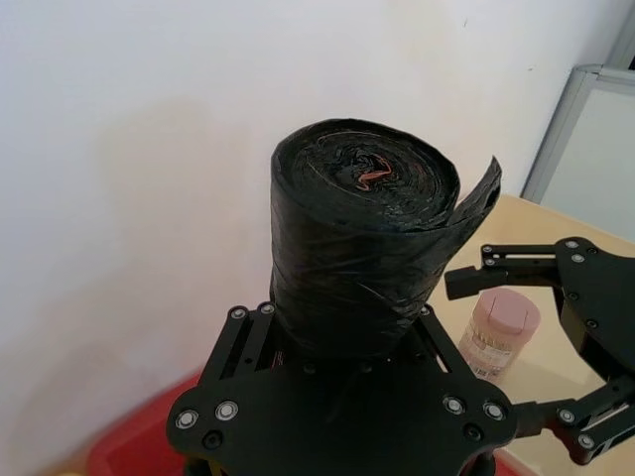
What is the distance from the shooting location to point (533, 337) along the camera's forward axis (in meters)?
0.430

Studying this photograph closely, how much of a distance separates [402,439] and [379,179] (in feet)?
0.216

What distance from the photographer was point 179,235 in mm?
207

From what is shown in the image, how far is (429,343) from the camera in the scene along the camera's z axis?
141mm

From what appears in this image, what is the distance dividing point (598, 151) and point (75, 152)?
0.880 m

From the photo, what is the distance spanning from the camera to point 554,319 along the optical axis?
451mm

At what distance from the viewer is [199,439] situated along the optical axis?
0.319 ft

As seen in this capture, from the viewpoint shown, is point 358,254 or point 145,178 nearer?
point 358,254

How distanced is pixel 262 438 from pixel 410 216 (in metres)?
0.066

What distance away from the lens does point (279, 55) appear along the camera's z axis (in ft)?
0.691

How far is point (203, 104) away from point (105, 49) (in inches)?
1.91

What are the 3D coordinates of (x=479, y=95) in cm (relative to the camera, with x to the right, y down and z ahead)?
(18.8, -16.6, 44.8)

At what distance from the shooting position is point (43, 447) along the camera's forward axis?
0.196m

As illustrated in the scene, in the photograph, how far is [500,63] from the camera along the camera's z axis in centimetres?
45.5

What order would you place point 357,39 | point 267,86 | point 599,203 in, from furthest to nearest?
point 599,203 > point 357,39 > point 267,86

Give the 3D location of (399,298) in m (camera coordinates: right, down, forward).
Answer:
(0.022, 0.016, 0.105)

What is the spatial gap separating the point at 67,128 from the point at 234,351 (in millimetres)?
106

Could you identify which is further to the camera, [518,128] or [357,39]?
[518,128]

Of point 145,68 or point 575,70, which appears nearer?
point 145,68

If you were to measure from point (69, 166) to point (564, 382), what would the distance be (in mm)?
446

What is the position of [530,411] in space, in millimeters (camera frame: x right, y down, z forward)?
(84, 68, 152)

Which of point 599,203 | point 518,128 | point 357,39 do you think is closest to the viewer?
point 357,39

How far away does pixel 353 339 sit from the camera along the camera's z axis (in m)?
0.115
